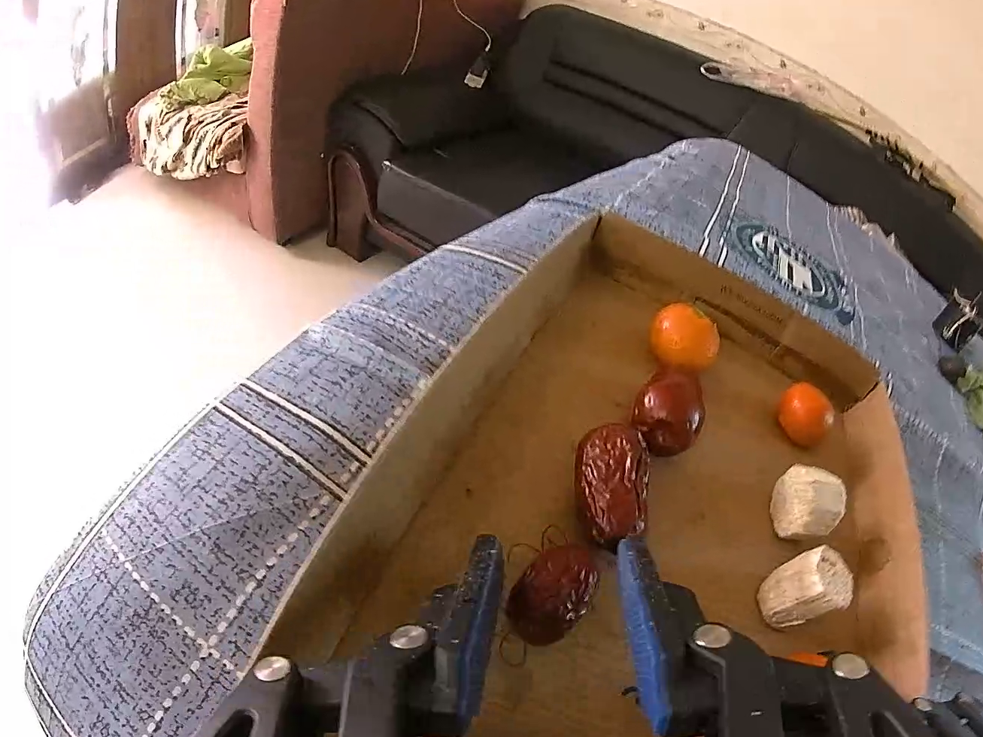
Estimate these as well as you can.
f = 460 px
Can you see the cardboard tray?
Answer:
yes
